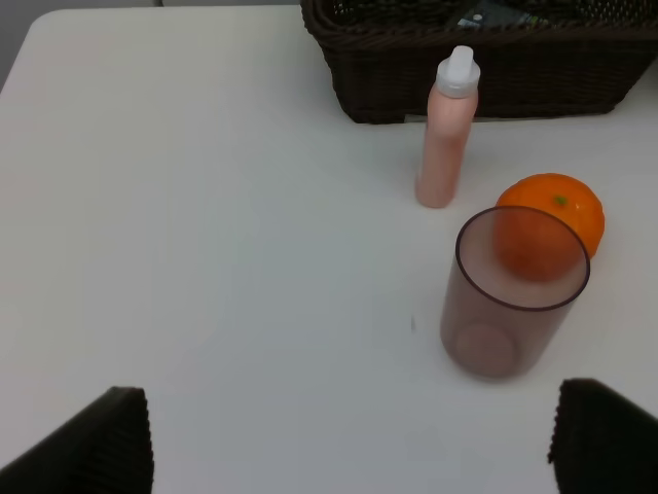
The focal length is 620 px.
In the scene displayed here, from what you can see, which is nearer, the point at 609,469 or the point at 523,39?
the point at 609,469

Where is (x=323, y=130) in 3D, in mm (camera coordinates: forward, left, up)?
(537, 3, 97)

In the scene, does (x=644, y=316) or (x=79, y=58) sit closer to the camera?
(x=644, y=316)

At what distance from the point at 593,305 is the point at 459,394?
4.74 inches

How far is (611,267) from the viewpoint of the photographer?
45.6 cm

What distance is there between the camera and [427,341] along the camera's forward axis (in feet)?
1.377

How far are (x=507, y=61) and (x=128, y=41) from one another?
0.355 metres

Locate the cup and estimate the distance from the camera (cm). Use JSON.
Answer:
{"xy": [504, 319], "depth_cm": 32.7}

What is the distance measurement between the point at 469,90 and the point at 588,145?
17.3cm

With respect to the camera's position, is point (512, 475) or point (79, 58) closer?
point (512, 475)

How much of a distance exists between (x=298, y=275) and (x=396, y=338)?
8.4 centimetres

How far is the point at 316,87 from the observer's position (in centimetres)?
56.8

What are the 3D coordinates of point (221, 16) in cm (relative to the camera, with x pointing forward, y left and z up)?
(62.7, 10.5, 22.6)

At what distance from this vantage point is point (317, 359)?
1.350ft

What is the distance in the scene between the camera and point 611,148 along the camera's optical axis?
20.67 inches

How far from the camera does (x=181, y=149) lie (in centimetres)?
52.2

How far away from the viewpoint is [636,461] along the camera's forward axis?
0.299ft

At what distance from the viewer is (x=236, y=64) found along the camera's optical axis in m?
0.586
